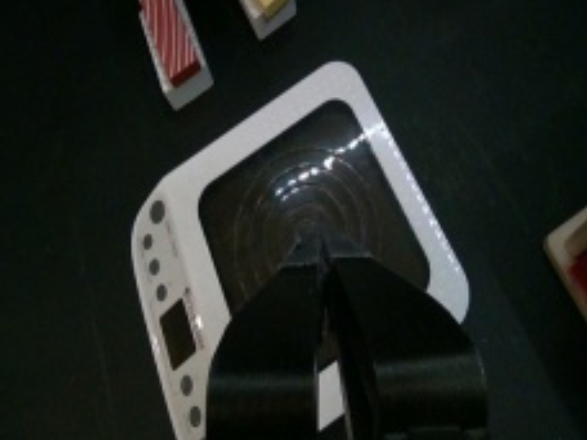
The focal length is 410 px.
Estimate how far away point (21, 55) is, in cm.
39.8
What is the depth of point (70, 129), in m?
0.354
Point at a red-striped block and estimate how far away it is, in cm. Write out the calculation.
Pixel: (178, 57)
Edge pixels: (154, 36), (185, 24)
Size in pixels = √((185 - 154)² + (36 - 24)²) = 33 px
True size ≈ 2.7 cm
Distance = focal length × true size / size in pixels = 410 × 2.7 / 33 = 33.5 cm
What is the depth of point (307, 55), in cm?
32.8
